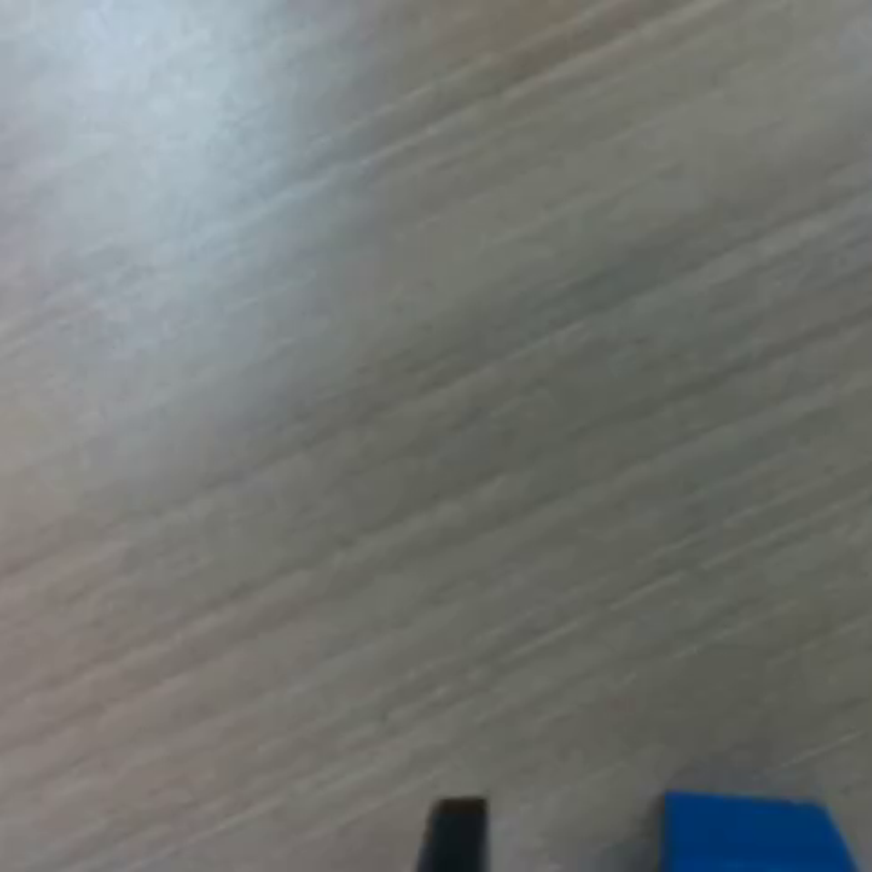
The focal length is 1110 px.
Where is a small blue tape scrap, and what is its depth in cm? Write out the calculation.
Location: (713, 834)
Edge pixels: (663, 832), (838, 832)
Size in the image = 838 - 663 = 175 px
True size ~ 2.6 cm
Depth = focal length * true size / size in the image = 1110 * 2.6 / 175 = 16.5 cm
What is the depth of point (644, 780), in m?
0.175
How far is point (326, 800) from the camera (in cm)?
17.5
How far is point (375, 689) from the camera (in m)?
0.175
